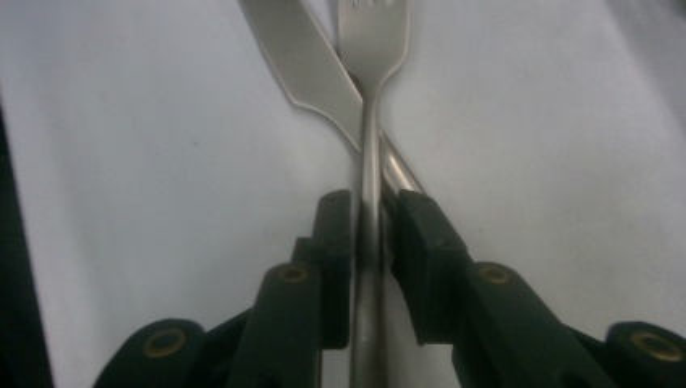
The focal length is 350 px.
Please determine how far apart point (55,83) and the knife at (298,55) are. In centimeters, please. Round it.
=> 9 centimeters
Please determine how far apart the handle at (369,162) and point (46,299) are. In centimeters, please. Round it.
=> 11 centimeters
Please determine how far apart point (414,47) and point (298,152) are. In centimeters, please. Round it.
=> 6 centimeters
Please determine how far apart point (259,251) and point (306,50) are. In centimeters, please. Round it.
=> 7 centimeters
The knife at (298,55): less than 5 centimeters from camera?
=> no
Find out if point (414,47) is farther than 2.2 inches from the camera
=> yes
